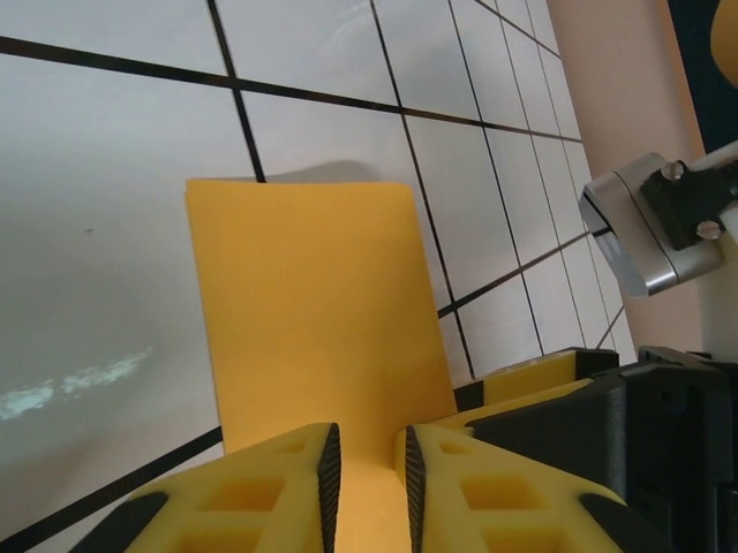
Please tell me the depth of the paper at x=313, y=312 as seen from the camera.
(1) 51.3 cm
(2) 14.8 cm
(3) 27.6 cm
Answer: (2) 14.8 cm
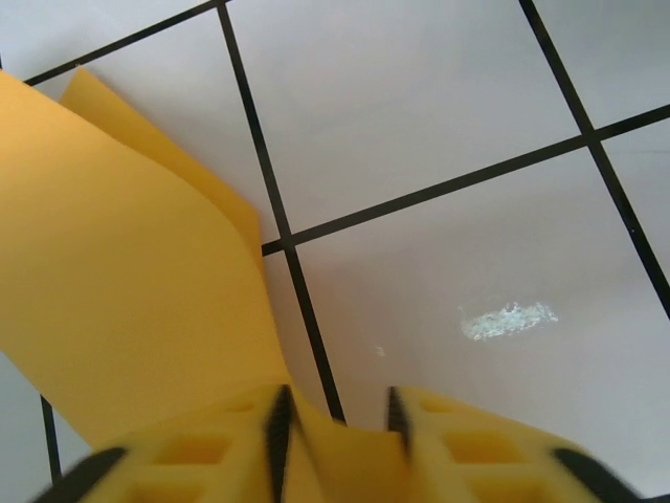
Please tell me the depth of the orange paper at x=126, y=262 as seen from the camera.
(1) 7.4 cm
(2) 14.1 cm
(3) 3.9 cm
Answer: (2) 14.1 cm
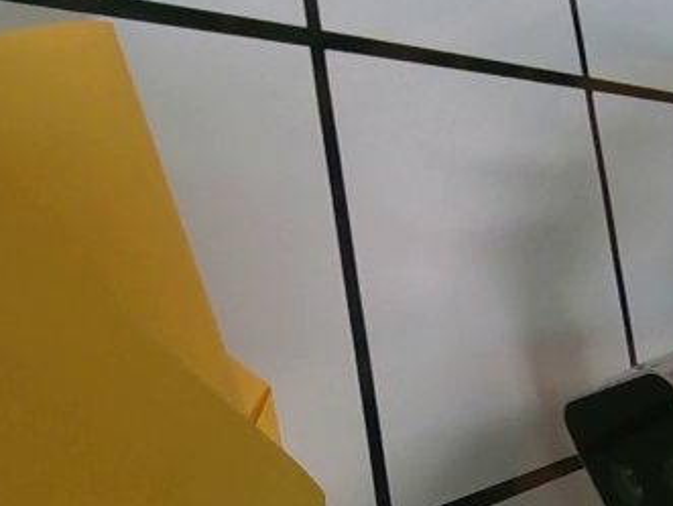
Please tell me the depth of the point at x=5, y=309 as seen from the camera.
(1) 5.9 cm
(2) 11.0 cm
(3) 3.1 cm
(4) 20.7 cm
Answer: (2) 11.0 cm
